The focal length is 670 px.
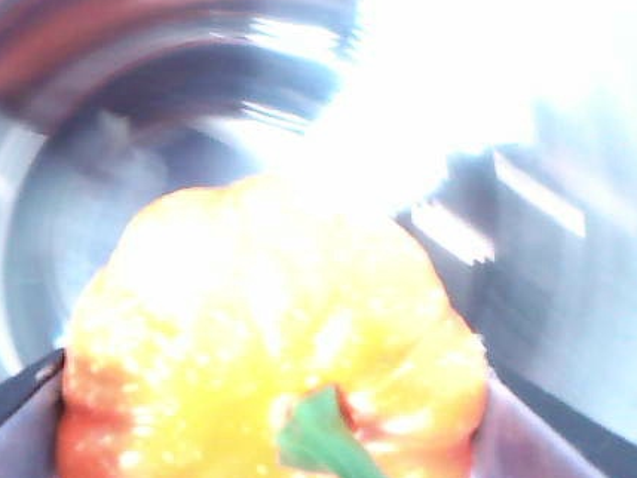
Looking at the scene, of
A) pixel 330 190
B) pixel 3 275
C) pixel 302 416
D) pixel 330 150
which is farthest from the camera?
pixel 330 150

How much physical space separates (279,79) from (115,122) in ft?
0.242

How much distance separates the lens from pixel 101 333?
0.102 m

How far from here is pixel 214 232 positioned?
0.346 ft

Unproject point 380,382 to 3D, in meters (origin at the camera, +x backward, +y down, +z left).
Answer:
(-0.105, 0.022, -0.010)

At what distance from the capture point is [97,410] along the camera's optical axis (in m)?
0.101

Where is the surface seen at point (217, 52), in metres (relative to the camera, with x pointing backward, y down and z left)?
(-0.281, -0.079, 0.043)

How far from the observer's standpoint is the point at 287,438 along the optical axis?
3.84 inches

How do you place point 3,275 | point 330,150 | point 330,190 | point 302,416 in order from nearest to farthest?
1. point 302,416
2. point 330,190
3. point 3,275
4. point 330,150

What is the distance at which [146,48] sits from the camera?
27.1 cm

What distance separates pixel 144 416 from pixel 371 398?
0.034 meters

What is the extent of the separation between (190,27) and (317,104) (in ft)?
0.208

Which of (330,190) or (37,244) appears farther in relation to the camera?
(37,244)

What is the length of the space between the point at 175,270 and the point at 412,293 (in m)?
0.038

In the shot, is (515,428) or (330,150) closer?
(515,428)

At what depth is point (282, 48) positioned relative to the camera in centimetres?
28.3

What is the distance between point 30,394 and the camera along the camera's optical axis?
103mm

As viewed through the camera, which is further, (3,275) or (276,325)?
(3,275)

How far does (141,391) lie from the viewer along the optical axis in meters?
0.098

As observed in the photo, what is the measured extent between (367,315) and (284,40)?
202 mm

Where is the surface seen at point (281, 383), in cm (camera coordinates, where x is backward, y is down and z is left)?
(-9.9, 2.2, 0.6)

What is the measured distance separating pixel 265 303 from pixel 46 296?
0.204 m

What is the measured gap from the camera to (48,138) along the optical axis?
0.896ft
